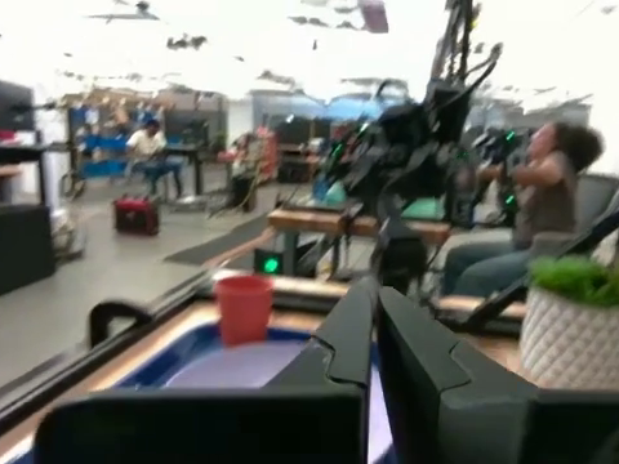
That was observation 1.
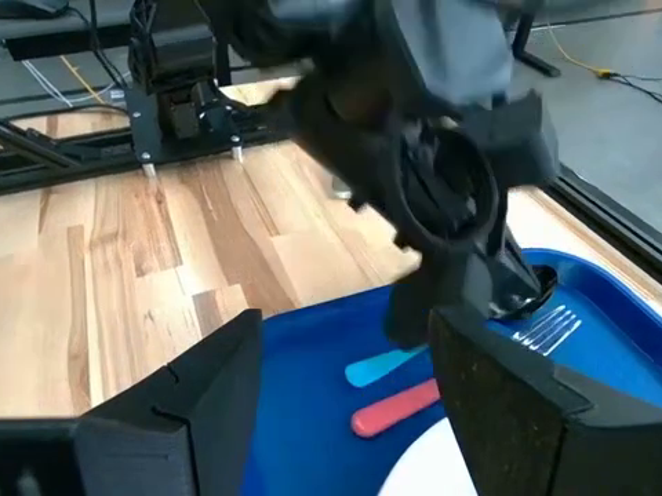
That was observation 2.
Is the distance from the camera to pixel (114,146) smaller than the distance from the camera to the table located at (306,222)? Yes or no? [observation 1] no
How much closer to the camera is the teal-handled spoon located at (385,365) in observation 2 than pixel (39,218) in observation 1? 2.75 m
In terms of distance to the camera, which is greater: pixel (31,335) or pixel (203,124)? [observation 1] pixel (203,124)
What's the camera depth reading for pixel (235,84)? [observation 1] around 5.27 m
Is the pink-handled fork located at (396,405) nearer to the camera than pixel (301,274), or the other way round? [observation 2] the pink-handled fork located at (396,405)
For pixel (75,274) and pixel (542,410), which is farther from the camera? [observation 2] pixel (75,274)
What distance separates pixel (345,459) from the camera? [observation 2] around 0.30 m
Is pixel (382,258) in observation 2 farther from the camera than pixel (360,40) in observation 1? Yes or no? no
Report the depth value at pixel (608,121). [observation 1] around 4.00 m
